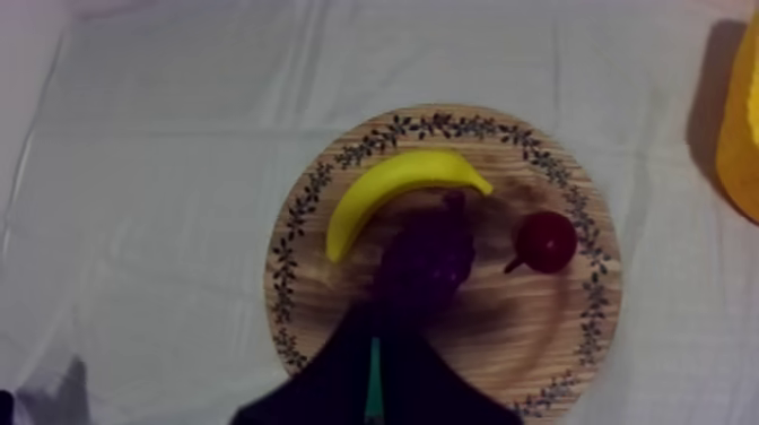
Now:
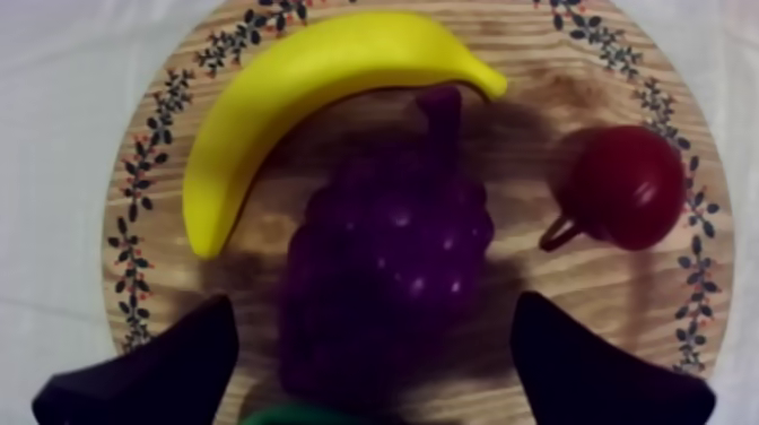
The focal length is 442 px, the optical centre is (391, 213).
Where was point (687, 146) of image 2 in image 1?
[592, 223]
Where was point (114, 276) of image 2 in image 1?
[273, 269]
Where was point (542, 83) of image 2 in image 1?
[512, 188]
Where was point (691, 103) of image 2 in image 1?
[598, 199]
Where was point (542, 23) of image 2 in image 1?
[517, 156]
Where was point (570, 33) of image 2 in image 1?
[531, 161]
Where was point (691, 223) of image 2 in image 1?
[592, 265]
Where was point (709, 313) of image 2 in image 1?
[603, 317]
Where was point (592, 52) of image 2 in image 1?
[541, 172]
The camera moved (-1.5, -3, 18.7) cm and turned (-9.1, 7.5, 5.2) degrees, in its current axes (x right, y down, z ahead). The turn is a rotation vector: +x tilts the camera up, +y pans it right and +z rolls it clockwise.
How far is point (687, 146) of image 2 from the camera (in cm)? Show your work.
In image 1: (592, 223)
Lens distortion: too large to triangulate
Estimated depth: about 16.5 cm
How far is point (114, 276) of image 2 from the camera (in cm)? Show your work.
In image 1: (273, 269)
Lens distortion: too large to triangulate
Estimated depth: about 18.8 cm
